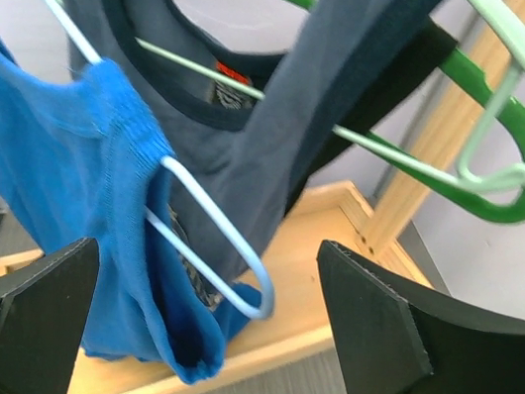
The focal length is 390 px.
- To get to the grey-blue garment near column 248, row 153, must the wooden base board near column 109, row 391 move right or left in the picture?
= right
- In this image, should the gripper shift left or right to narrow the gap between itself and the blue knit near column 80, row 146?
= left
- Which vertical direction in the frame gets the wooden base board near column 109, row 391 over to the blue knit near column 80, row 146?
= up
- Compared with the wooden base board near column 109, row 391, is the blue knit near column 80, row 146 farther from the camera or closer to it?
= closer
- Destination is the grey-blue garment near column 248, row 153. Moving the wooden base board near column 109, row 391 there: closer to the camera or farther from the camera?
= closer
